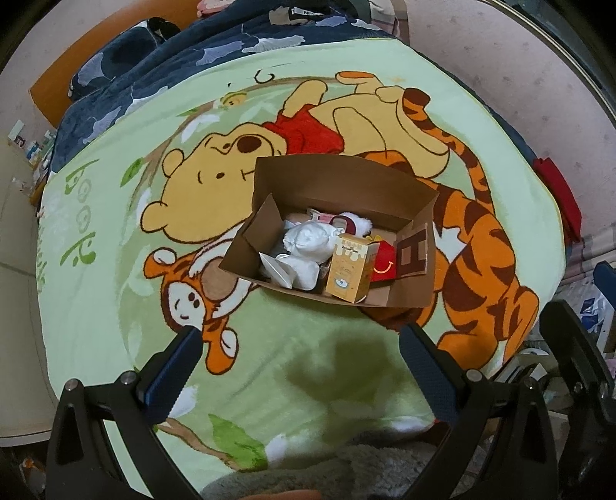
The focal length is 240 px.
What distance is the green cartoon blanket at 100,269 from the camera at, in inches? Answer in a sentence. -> The camera is 16.2 in from the green cartoon blanket at 100,269.
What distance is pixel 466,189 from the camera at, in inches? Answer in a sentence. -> The camera is 16.8 in from pixel 466,189.
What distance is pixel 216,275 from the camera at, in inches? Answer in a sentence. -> The camera is 15.7 in from pixel 216,275.
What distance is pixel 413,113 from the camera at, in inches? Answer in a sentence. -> The camera is 19.2 in from pixel 413,113.
